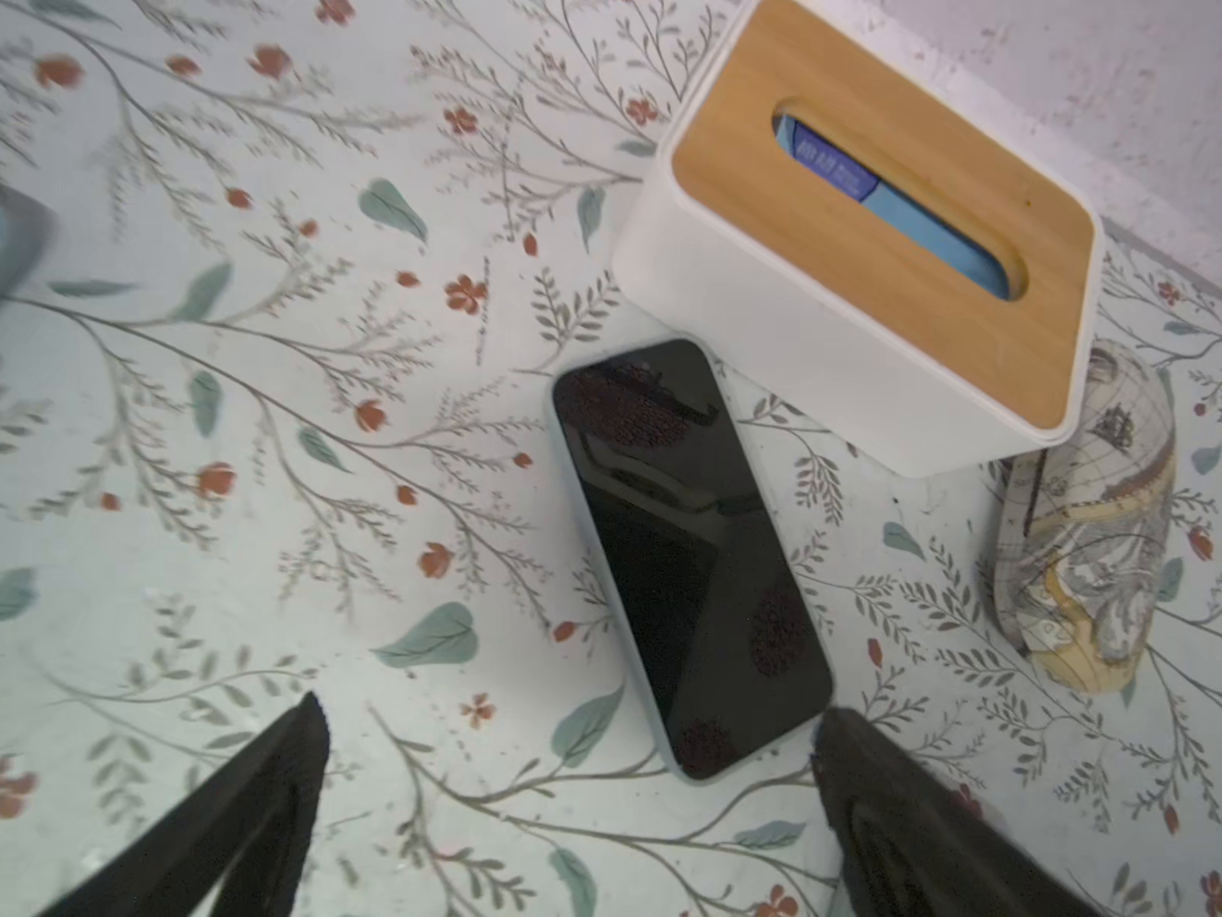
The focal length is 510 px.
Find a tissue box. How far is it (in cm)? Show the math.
Pixel: (799, 372)
Opposite edges: (676, 120), (1084, 383)
Span in the image = √((1084 − 676)² + (383 − 120)²) = 485 px
True span ≈ 18.8 cm
Distance from the camera = focal length × true span / span in the image = 510 × 18.8 / 485 = 19.8 cm
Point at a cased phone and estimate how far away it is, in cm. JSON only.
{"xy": [692, 555], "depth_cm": 19.8}
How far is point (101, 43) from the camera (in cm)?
20.4
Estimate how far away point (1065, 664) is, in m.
0.203
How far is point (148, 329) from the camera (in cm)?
18.2
